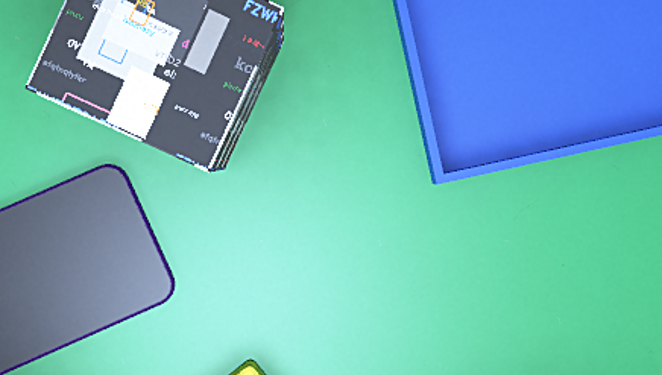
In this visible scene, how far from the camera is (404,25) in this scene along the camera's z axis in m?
0.867

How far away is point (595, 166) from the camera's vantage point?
0.896 metres

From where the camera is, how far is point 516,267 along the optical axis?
89.6 centimetres

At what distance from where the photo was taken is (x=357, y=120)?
0.892m

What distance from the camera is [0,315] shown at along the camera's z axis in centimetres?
88.1

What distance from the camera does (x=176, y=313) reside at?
0.891 metres

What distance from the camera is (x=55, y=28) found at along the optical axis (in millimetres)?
686

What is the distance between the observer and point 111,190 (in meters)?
0.881
